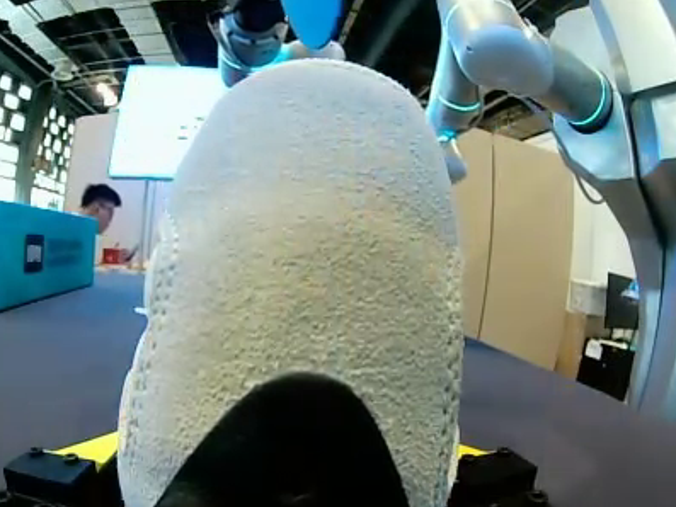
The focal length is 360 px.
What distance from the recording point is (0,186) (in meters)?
3.821

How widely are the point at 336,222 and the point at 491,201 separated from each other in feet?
8.691

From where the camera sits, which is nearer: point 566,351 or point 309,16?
point 309,16

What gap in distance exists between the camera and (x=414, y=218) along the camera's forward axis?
7.0 cm

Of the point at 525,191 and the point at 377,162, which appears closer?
the point at 377,162

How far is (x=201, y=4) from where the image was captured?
12.338 ft

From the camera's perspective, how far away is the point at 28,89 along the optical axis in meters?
4.019

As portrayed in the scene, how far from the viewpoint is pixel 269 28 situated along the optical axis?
1.353 feet

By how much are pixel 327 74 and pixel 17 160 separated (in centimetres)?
676.6

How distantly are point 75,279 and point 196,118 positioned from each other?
1351 millimetres

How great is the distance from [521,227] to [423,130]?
9.079 feet

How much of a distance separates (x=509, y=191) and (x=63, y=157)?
248.85 inches

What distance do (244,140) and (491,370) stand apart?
1.126 feet

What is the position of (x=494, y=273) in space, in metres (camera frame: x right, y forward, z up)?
(1.145, 2.447, -0.112)

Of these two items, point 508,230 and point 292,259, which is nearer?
point 292,259

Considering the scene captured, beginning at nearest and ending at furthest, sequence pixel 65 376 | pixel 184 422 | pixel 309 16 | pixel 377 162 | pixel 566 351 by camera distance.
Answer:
pixel 184 422
pixel 377 162
pixel 65 376
pixel 309 16
pixel 566 351

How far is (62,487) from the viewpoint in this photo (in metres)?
0.043

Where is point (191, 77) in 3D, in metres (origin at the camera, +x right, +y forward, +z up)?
(-0.707, 1.602, 0.942)

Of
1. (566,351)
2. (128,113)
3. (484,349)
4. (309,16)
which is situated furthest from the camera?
(566,351)

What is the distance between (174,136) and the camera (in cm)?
159.8

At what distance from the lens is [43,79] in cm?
408.0

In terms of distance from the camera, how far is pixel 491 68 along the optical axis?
42.0cm

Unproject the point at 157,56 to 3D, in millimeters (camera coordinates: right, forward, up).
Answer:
(-2446, 4234, 2996)
